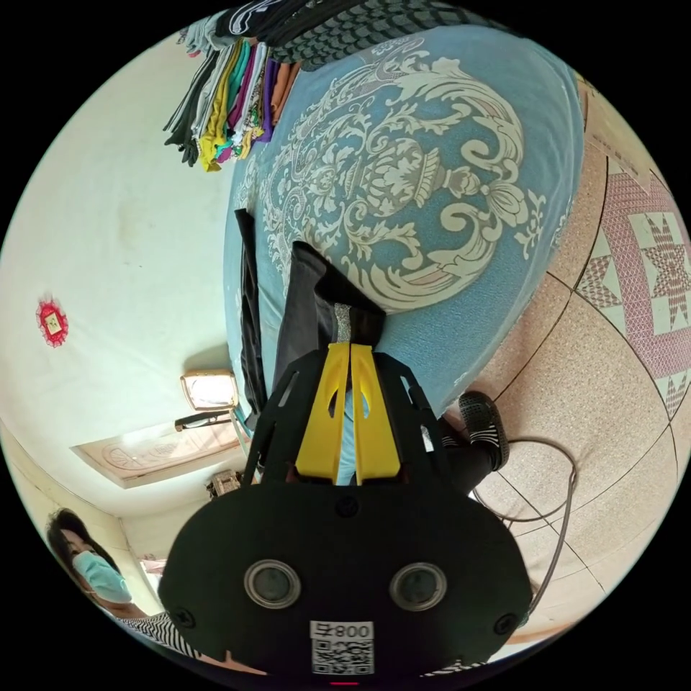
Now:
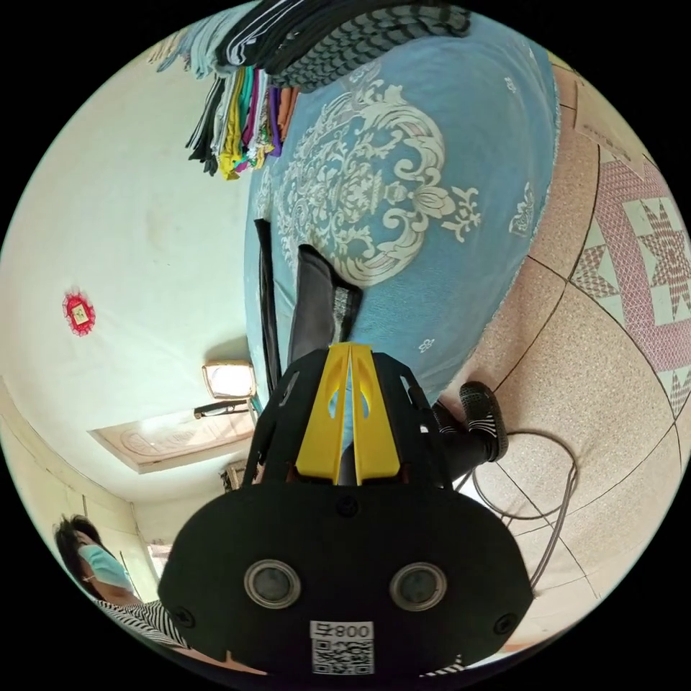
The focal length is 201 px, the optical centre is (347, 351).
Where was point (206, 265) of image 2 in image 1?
[182, 267]
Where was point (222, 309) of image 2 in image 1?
[200, 315]
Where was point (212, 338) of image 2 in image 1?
[191, 347]
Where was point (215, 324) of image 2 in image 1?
[193, 332]
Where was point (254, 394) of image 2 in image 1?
[236, 405]
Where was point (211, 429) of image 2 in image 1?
[193, 441]
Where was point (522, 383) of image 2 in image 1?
[525, 392]
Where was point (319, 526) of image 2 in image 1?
on the gripper
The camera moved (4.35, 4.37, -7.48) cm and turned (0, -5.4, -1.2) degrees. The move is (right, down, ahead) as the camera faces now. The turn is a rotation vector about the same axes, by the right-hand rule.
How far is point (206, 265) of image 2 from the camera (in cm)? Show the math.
Match in image 1: (182, 267)
Lens distortion: too large to triangulate
Depth by eye ≈ 93.5 cm
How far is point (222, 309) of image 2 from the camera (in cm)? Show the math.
Match in image 1: (200, 315)
Lens distortion: too large to triangulate
Depth by eye ≈ 117.1 cm
